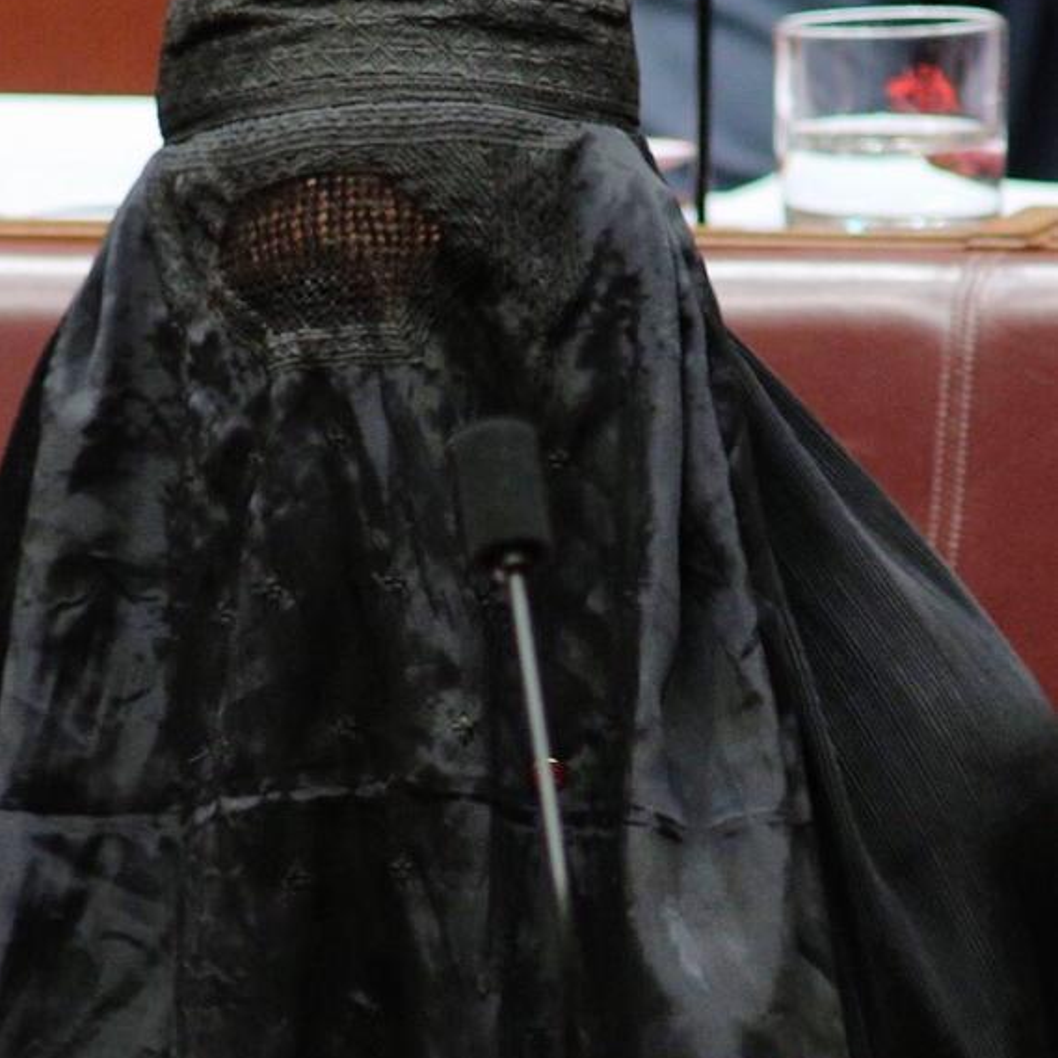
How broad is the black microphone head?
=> 0.03 m
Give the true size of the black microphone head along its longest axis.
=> 0.05 m
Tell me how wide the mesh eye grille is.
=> 0.11 m
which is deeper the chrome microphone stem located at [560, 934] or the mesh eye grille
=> the mesh eye grille
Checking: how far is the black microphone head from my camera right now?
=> 1.76 m
